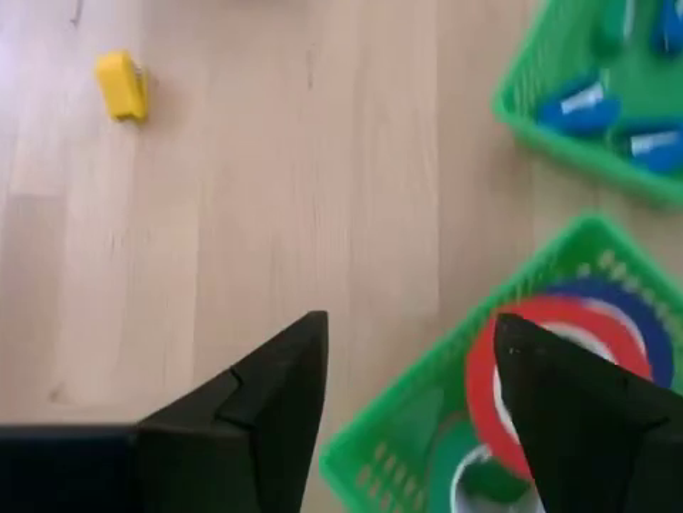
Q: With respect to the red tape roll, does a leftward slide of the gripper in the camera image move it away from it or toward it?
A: away from it
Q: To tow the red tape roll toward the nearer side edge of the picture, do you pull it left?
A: no
